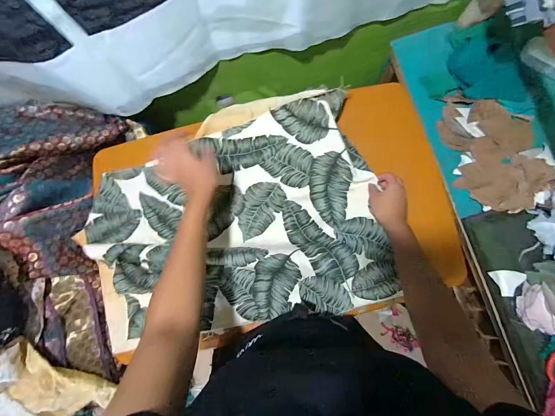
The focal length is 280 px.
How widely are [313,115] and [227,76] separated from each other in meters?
0.457

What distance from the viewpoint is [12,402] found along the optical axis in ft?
2.109

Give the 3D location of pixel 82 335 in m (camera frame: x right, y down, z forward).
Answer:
(-0.471, 0.309, 0.679)

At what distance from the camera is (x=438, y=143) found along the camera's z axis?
0.728 metres

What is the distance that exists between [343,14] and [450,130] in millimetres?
402

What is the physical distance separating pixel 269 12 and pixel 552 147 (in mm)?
785

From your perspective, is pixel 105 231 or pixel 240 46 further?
pixel 240 46

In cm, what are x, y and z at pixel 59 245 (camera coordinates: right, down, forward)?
(-49.7, 8.6, 64.1)

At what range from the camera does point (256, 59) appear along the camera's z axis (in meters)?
0.889

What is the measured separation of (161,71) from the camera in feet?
2.278

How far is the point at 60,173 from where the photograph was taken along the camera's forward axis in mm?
654

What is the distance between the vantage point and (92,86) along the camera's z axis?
644 millimetres

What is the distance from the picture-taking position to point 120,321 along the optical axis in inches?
22.81

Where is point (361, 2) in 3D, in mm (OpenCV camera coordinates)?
(210, -510, 700)

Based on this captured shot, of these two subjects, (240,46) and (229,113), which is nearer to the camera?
(229,113)

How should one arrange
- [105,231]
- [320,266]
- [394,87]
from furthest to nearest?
1. [394,87]
2. [105,231]
3. [320,266]

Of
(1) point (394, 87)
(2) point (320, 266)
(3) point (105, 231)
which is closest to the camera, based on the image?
(2) point (320, 266)

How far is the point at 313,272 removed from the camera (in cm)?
53.2

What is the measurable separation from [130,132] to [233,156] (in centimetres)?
40.0

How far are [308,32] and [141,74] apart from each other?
43.0 centimetres

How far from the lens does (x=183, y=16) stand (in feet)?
2.032

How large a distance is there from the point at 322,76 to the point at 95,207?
2.441 ft
